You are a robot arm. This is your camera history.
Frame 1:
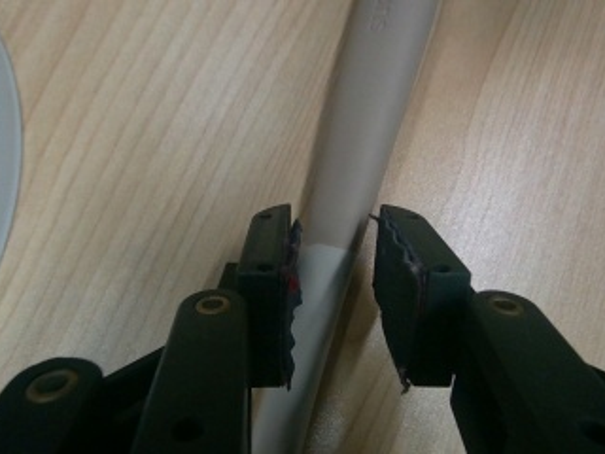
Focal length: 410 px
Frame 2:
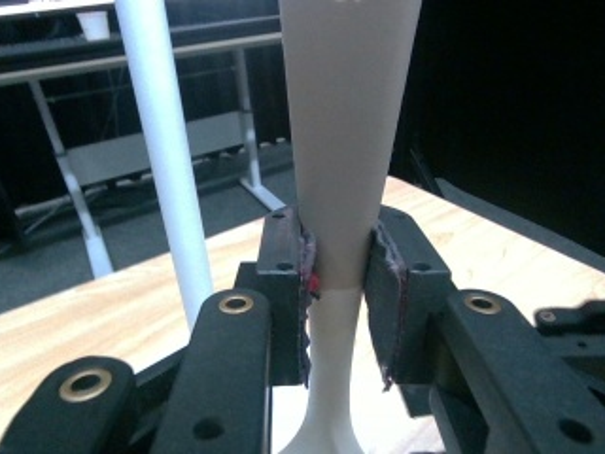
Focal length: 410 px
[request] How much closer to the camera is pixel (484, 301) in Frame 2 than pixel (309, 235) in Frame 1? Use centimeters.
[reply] 2.2cm.
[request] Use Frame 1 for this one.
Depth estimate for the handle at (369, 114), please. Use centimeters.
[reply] 10.0cm.
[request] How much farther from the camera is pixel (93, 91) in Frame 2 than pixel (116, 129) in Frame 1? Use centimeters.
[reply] 144.4cm.
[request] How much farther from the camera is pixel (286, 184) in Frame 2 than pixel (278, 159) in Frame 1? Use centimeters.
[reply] 185.4cm.
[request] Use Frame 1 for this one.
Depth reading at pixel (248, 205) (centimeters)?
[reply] 12.2cm.
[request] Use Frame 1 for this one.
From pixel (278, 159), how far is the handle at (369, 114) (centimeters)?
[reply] 3.5cm.
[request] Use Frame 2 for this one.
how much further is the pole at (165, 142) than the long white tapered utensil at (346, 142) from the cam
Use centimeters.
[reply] 11.5cm.
